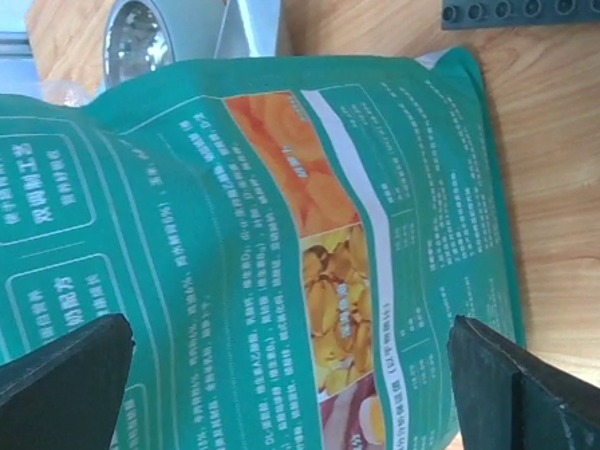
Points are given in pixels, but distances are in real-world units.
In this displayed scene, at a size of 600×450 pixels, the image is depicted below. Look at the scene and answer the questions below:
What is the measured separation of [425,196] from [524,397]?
178 millimetres

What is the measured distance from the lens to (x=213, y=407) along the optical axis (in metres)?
0.187

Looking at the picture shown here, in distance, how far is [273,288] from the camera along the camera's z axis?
0.204 m

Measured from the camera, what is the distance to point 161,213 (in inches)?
6.81

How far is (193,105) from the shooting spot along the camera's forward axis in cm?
20.2

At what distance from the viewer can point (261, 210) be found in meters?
0.201

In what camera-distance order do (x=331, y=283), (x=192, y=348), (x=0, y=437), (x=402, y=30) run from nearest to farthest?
(x=0, y=437) → (x=192, y=348) → (x=331, y=283) → (x=402, y=30)

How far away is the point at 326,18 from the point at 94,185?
28.1 cm

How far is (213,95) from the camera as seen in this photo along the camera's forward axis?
0.679 ft

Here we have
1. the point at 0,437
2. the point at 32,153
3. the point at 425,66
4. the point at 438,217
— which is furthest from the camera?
the point at 425,66

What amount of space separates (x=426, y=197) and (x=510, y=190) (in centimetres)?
8.0

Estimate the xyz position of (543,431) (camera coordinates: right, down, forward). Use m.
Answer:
(0.037, 0.031, 0.084)

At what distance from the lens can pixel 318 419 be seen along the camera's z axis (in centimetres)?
21.5

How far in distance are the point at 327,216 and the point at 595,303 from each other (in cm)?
16.3

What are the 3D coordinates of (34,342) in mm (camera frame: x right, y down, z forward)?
(-69, 30, 147)

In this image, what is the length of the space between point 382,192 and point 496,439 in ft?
0.480

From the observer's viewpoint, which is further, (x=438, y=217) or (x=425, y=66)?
(x=425, y=66)

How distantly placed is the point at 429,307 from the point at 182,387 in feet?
0.424

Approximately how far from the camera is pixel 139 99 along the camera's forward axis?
0.202 m

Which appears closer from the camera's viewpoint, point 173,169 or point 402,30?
point 173,169

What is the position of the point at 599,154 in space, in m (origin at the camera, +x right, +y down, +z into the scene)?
(0.145, -0.034, 0.277)

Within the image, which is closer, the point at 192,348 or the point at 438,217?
the point at 192,348

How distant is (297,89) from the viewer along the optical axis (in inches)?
9.14
